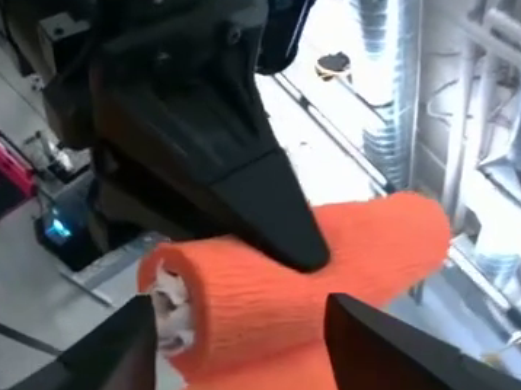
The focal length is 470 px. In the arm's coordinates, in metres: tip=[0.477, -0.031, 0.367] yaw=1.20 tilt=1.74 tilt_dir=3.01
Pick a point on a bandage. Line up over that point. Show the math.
Bandage: pixel (296, 299)
Going straight down, the gripper lands at: (220, 328)
Offset right in the picture ≈ 0.009 m
Offset up in the picture ≈ 0.014 m
Picture right, in the arm's axes = (cos(yaw), sin(yaw)) = (cos(1.20), sin(1.20)) = (0.362, 0.932)
Picture up, in the arm's axes = (-sin(yaw), cos(yaw)) = (-0.932, 0.362)
Move = offset right × picture right + offset up × picture up = 0.009 × (0.362, 0.932) + 0.014 × (-0.932, 0.362) = (-0.010, 0.013) m
Goal = tip + move = (0.477, -0.031) + (-0.010, 0.013) = (0.467, -0.018) m
Length of the move = √((-0.010)² + 0.013²) = 0.016 m
Lined up to begin with (within 0.02 m)? 0.016 < 0.02, so yes
